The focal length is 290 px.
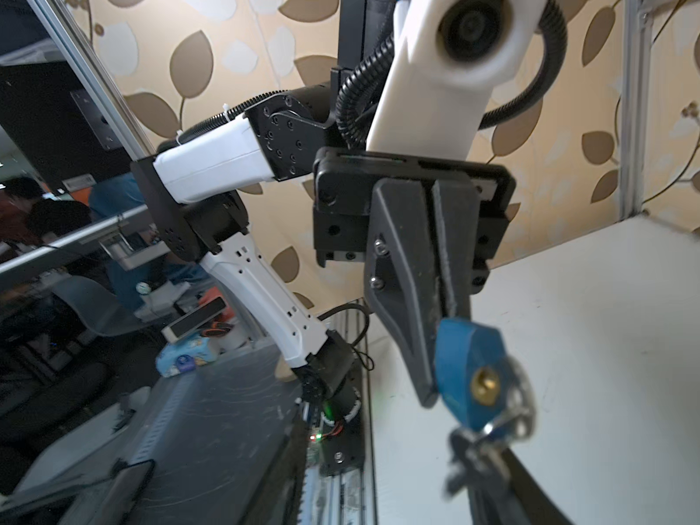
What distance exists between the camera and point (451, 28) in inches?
3.19

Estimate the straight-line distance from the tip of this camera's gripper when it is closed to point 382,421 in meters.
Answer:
0.442

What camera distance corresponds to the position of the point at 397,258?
111mm

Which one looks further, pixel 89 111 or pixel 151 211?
pixel 89 111

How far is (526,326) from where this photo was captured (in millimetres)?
515

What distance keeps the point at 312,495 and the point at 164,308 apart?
1072 mm

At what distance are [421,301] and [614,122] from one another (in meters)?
0.844

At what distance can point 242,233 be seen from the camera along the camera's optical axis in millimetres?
427

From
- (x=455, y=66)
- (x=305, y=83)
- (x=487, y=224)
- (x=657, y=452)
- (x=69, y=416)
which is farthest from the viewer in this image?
(x=69, y=416)

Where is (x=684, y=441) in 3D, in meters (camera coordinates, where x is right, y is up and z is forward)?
(0.384, -0.194, 0.295)

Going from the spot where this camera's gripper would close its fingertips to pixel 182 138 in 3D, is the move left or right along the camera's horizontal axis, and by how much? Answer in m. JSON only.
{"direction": "left", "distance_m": 0.177}

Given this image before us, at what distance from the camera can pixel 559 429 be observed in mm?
363

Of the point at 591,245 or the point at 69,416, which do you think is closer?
the point at 591,245

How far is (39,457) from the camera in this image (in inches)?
45.94

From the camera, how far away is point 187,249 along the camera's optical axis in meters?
0.386

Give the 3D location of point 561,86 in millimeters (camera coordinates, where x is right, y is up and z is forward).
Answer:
(464, 361, 580)

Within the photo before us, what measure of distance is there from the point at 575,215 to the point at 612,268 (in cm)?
21.7

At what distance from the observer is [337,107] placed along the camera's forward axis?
155 millimetres

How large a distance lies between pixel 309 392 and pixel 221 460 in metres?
0.249

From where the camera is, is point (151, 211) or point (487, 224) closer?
point (487, 224)

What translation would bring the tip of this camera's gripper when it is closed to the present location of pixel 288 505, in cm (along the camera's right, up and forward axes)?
(-2.7, -1.3, -1.1)

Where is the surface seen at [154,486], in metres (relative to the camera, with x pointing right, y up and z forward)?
(-0.339, -0.370, 0.579)

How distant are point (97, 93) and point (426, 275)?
0.766 m

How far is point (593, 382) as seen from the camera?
38.7 cm

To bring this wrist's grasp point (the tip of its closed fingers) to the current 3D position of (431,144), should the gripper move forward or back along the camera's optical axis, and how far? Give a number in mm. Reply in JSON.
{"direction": "forward", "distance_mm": 41}

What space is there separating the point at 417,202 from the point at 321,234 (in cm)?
5.5

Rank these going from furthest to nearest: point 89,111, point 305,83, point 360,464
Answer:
point 89,111 → point 305,83 → point 360,464
